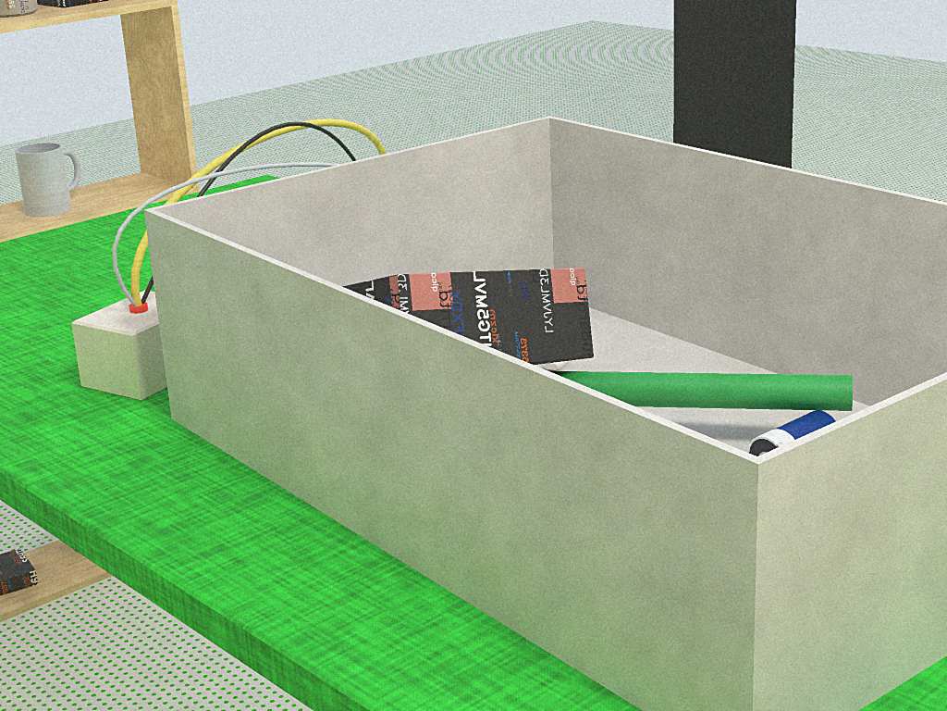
Measured from the camera, the farther of point 713,374 and point 918,400 is point 713,374.
In camera coordinates, point 305,144 has a depth of 5.139 meters.
From where the picture was taken, point 434,535 is about 0.912 meters away.
The depth at point 242,220 is 1.166 meters.
In this image, the depth of point 171,292 is roughly 1.117 meters.
From the lens, point 665,238 is about 1.259 meters away.
